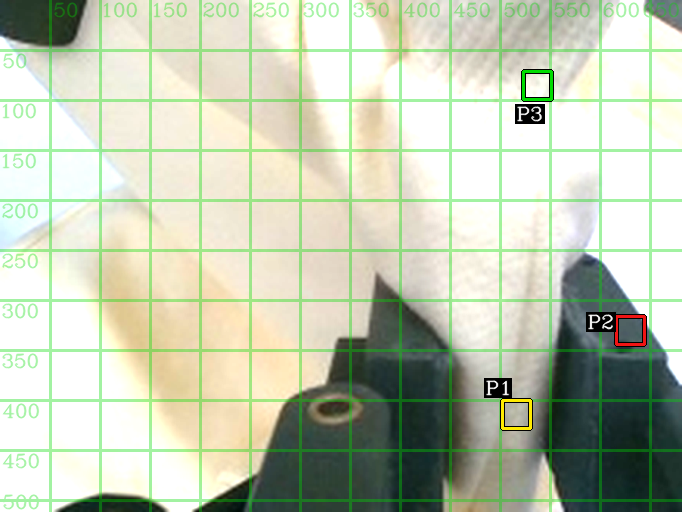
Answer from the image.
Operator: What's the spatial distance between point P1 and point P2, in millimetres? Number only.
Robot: 18
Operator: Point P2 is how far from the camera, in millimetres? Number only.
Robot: 74
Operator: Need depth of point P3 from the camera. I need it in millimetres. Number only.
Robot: 66
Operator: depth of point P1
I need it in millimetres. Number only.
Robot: 82
